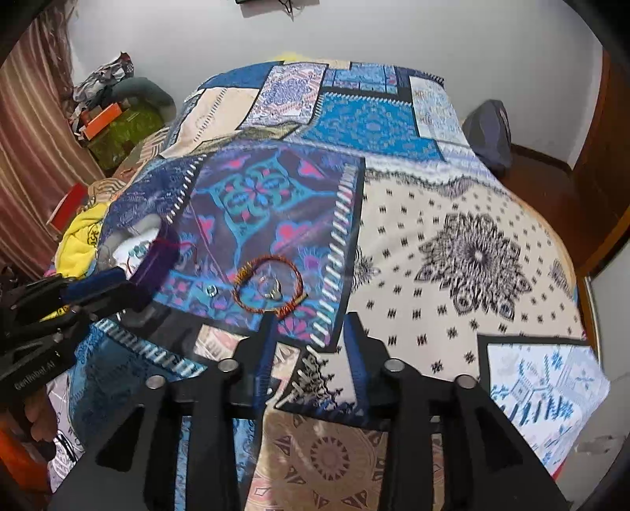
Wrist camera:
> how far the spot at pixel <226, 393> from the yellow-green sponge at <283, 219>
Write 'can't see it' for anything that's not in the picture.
can't see it
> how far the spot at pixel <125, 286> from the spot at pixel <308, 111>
51.9 cm
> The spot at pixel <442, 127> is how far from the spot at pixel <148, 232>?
57.8 cm
